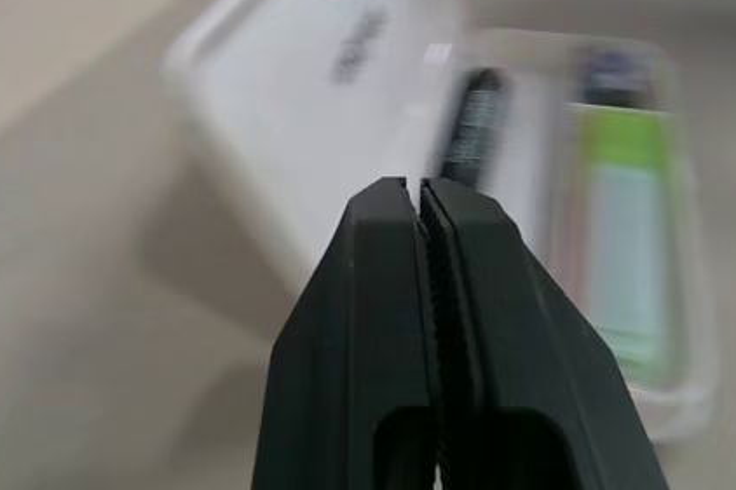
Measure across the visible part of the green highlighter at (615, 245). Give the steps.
Real span: about 2.9 cm
Opposite edges: (585, 246), (669, 244)
Span in the image = sqrt((669 - 585)^2 + (246 - 244)^2) = 84 px
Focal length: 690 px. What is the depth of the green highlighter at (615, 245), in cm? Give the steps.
Depth = focal length * real span / span in the image = 690 * 2.9 / 84 = 23.8 cm
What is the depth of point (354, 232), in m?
0.08
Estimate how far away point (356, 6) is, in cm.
23.8
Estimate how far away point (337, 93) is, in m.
0.22
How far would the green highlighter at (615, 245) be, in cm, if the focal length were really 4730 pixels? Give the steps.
Depth = focal length * real span / span in the image = 4730 * 2.9 / 84 = 163.3 cm
